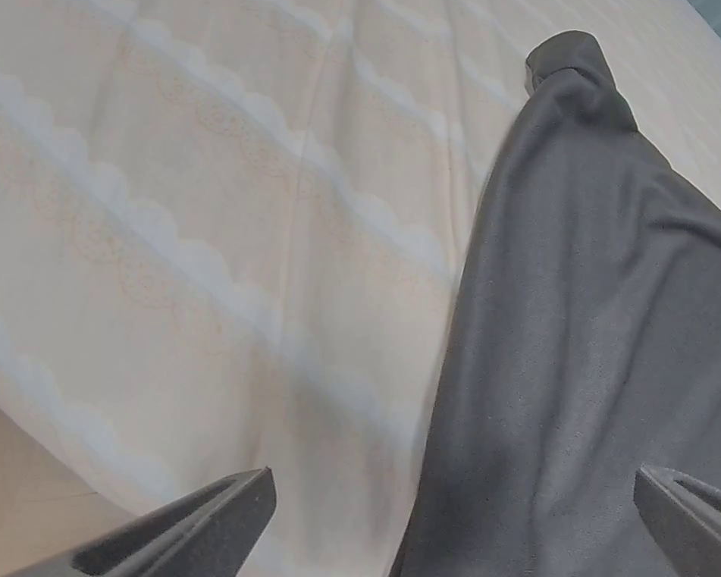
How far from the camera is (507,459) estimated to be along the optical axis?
151 mm

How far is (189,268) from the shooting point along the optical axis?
15.5 centimetres

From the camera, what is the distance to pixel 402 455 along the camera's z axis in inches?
6.08

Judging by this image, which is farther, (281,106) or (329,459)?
(281,106)

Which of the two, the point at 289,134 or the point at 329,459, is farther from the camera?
the point at 289,134

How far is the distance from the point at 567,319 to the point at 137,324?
0.20m

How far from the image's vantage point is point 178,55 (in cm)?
18.0

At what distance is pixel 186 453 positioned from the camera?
13.6 cm

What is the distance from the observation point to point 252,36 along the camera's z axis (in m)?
0.20

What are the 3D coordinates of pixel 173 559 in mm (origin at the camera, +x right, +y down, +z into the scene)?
(-35, 47, 60)

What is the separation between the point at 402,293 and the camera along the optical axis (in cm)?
17.7

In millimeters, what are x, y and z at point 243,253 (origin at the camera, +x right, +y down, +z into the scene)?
(-48, -14, 163)

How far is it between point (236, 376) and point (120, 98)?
139 millimetres

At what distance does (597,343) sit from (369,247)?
0.14 metres

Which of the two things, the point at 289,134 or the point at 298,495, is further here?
the point at 289,134

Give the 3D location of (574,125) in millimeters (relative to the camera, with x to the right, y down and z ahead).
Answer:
(149, -119, 241)

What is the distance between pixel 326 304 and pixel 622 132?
0.920ft

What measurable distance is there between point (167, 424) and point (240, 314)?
0.163 feet

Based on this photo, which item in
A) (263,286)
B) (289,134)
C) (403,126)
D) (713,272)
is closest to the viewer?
(263,286)

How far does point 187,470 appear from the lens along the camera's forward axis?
135mm

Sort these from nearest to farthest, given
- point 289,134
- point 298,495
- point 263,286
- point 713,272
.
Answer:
point 298,495
point 263,286
point 289,134
point 713,272

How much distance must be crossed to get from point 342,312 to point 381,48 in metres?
0.17

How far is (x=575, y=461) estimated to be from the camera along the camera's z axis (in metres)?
0.16
